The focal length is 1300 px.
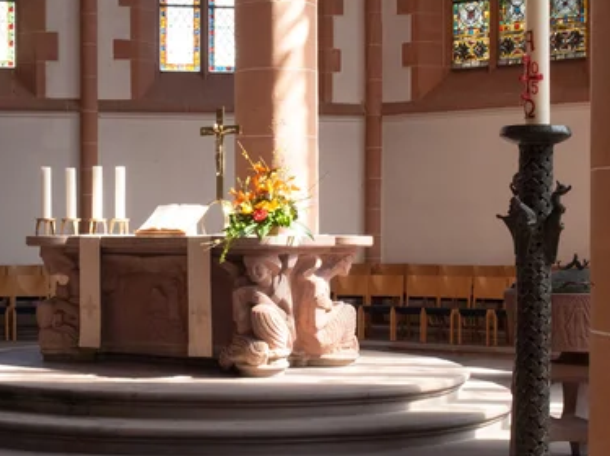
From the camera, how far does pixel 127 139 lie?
17449 mm

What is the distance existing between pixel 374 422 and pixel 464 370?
5.85 ft

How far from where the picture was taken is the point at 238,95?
407 inches

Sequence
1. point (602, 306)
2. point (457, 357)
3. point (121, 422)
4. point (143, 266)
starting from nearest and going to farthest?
point (602, 306) < point (121, 422) < point (143, 266) < point (457, 357)

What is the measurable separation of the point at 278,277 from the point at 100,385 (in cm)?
139

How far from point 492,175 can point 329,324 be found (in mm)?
8050

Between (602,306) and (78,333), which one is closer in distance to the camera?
(602,306)

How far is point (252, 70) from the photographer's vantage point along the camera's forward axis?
10.2 metres

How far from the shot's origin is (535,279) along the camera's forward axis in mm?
5142

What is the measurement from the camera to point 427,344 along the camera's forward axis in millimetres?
14415

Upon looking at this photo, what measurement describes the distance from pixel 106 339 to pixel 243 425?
2.36 metres

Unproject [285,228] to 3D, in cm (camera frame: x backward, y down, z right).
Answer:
(-884, 1, -13)

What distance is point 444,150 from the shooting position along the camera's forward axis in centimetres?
1717

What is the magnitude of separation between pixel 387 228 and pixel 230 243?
922 centimetres

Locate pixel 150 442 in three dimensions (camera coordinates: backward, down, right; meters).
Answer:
(-7.43, 1.22, -0.88)

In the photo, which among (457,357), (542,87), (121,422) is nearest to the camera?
(542,87)

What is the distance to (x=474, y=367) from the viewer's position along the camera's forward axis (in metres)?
12.2

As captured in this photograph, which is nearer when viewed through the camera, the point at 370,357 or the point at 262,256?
the point at 262,256

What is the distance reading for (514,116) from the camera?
54.3 feet

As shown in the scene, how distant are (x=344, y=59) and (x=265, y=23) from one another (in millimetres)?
7624

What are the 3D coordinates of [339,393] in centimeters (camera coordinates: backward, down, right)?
(-789, 100, 21)

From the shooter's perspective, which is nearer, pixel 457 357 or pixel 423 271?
pixel 457 357

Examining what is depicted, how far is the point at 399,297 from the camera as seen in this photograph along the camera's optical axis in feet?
50.5
